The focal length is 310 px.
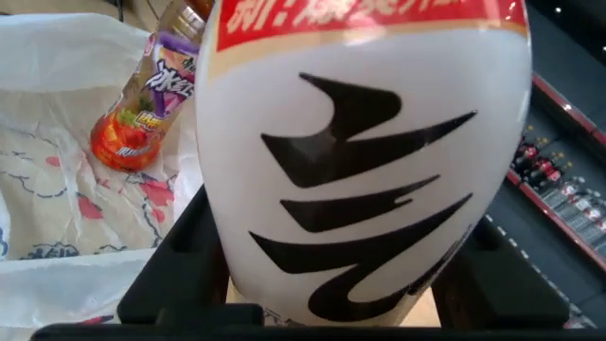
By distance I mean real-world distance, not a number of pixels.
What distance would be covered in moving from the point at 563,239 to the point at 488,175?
212.4 cm

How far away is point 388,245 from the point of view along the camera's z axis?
65 mm

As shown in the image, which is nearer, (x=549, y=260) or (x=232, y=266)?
(x=232, y=266)

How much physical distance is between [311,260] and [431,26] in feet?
0.163

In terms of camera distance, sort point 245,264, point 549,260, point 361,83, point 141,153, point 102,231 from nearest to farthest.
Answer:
point 361,83 → point 245,264 → point 102,231 → point 141,153 → point 549,260

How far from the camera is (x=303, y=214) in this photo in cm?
6.2

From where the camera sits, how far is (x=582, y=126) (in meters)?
1.755

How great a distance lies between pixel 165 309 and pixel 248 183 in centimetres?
3.1

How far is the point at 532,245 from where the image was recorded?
1669 millimetres

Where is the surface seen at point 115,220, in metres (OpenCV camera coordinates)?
(-0.168, 0.045, 0.281)

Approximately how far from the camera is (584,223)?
171.1 centimetres

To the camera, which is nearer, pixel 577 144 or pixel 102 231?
pixel 102 231

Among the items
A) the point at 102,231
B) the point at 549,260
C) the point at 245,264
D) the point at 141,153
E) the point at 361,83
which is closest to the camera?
the point at 361,83

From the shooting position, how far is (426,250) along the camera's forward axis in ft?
0.223

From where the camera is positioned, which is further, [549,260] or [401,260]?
[549,260]

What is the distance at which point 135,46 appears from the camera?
12.35 inches

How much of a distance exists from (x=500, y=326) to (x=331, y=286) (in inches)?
1.39

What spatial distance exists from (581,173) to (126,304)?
2.355 m

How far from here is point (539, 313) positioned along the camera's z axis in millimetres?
64

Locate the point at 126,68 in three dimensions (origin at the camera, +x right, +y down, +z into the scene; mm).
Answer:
(-190, -111, 338)

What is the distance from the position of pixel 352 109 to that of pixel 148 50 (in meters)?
0.272

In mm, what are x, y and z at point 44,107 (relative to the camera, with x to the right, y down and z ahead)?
(-251, -62, 303)

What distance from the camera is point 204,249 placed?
0.082 meters
